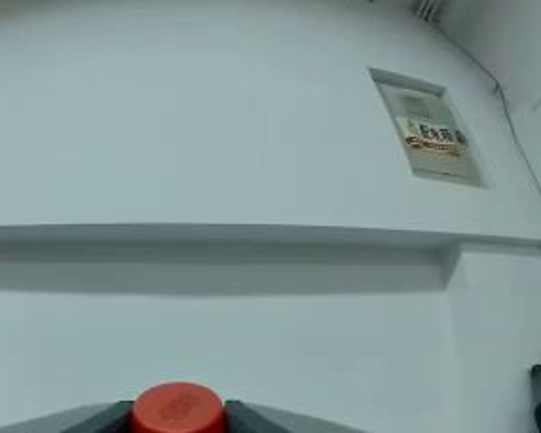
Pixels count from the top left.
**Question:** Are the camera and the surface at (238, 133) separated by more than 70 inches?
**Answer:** nope

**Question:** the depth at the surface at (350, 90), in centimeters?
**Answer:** about 114.2 centimeters

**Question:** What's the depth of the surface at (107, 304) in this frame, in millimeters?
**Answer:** about 701 millimeters

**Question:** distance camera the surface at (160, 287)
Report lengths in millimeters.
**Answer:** about 771 millimeters

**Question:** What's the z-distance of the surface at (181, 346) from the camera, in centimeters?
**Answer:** about 71.6 centimeters

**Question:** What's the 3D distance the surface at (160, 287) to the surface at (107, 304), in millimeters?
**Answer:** about 168 millimeters

